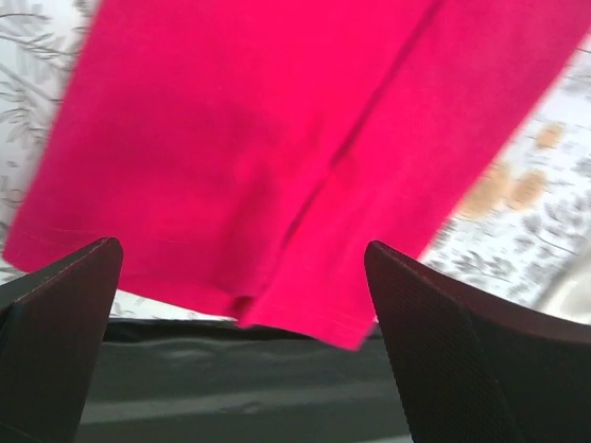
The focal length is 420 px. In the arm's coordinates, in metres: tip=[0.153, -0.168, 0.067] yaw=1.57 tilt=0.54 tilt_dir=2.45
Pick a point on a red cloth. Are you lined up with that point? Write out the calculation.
Red cloth: pixel (285, 105)
Spot straight below the gripper: (200, 190)
Error right in the image ≈ 0.041 m
Error up in the image ≈ 0.036 m
Image right, in the arm's axes = (cos(yaw), sin(yaw)) = (cos(1.57), sin(1.57)) = (0.001, 1.000)
Image up, in the arm's axes = (-sin(yaw), cos(yaw)) = (-1.000, 0.001)
Move = error right × image right + error up × image up = 0.041 × (0.001, 1.000) + 0.036 × (-1.000, 0.001) = (-0.036, 0.041) m
New position = tip + move = (0.153, -0.168) + (-0.036, 0.041) = (0.117, -0.127) m
Distance to move = √((-0.036)² + 0.041²) = 0.055 m
Lined up (within 0.02 m)? 0.055 ≥ 0.02, so no
